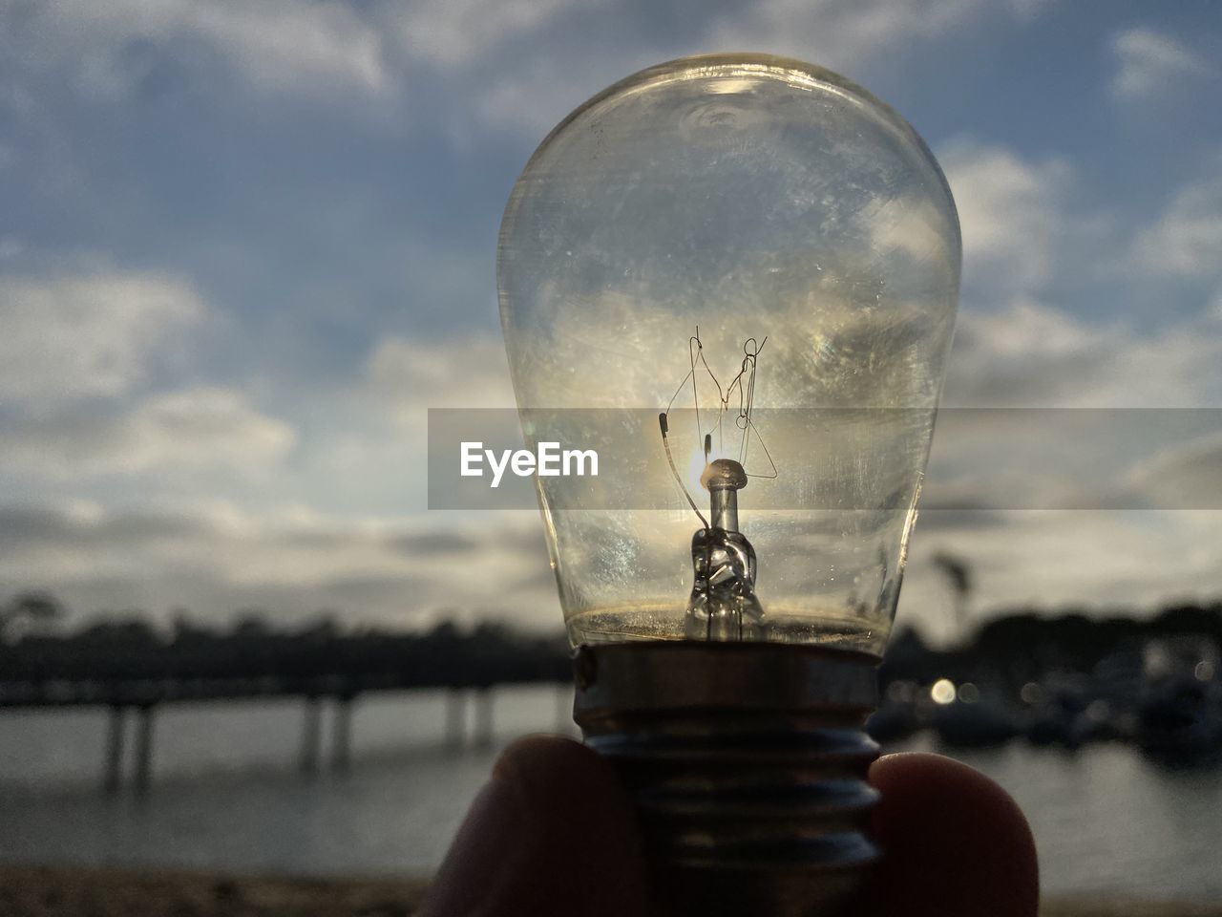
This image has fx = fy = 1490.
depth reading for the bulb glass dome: 14.5 cm
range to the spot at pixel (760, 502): 14.5 cm
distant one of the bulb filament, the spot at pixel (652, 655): The bulb filament
